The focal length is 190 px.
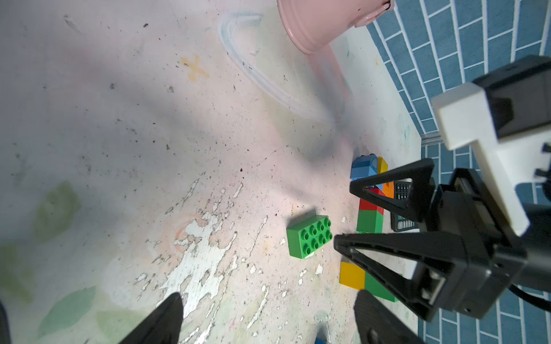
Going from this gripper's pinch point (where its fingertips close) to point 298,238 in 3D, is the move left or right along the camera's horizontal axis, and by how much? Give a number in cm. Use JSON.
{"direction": "right", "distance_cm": 3.3}

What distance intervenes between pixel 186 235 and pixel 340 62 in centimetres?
35.6

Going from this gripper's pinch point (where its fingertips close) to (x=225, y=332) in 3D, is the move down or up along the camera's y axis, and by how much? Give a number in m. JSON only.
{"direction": "down", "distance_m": 0.075}

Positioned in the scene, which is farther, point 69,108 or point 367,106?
point 367,106

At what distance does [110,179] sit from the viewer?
0.125 metres

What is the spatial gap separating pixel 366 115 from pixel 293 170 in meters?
0.261

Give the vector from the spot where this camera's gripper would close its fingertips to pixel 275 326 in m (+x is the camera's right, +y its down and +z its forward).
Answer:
(0.007, 0.096, 0.117)

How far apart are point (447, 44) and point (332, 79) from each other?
1.240 ft

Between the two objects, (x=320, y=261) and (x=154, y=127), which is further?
(x=320, y=261)

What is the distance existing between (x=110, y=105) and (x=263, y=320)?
0.722 feet

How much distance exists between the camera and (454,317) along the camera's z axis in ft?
1.945

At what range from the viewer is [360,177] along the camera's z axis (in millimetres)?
329

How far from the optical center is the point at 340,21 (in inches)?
8.70

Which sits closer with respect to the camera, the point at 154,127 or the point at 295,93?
the point at 154,127

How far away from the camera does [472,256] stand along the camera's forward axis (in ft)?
0.380

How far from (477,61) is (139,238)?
769 millimetres

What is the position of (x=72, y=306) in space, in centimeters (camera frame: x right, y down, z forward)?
(-11.4, 6.6, 11.1)

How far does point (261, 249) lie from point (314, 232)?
0.230 feet

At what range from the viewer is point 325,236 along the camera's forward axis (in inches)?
9.87

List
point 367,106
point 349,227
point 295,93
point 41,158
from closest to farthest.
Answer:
1. point 41,158
2. point 295,93
3. point 349,227
4. point 367,106

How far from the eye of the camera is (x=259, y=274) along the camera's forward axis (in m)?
0.202

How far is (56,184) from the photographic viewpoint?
0.109 m

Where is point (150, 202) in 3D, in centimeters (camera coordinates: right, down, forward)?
(-8.6, 1.2, 14.0)

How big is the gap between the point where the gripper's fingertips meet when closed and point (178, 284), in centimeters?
9.1

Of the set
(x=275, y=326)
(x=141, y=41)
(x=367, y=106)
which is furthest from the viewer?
(x=367, y=106)

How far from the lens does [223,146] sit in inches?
7.10

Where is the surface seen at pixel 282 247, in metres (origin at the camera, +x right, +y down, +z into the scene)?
(0.016, 0.070, 0.226)
